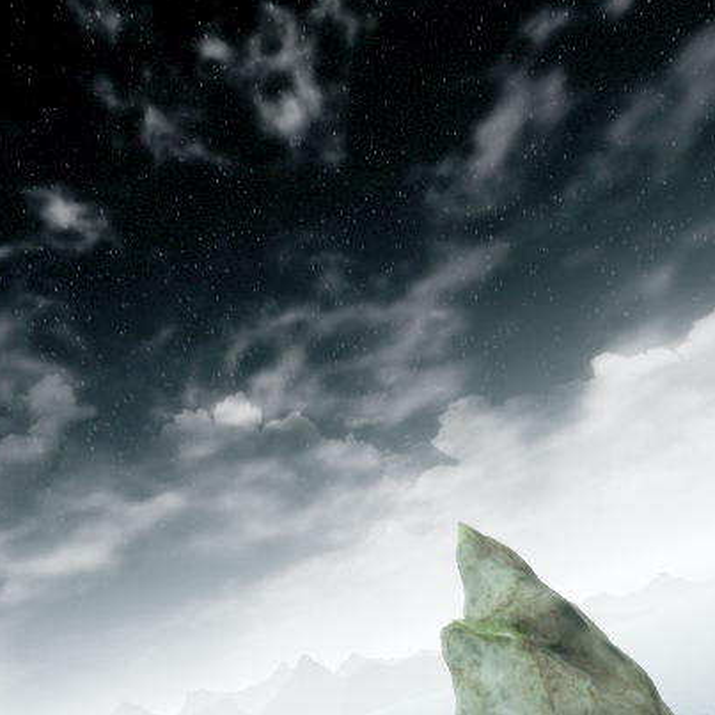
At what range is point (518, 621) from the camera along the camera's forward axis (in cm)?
3574

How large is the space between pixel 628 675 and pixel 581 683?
3358 mm

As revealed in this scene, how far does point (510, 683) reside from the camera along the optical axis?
33177mm

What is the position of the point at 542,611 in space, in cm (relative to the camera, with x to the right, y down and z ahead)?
(1197, 1774, 3575)

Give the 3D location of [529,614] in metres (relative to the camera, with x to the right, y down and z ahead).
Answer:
(11.19, 18.01, 35.76)

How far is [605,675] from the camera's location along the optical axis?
109 ft

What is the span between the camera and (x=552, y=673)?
3290cm

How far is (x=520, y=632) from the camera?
116ft

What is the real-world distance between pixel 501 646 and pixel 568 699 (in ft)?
15.3

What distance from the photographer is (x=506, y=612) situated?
36.2 m

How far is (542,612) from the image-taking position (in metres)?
35.7

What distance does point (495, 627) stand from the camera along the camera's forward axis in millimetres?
35948

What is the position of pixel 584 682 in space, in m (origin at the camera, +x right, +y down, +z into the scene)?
(13.53, 20.48, 32.33)

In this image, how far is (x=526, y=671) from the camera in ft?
109
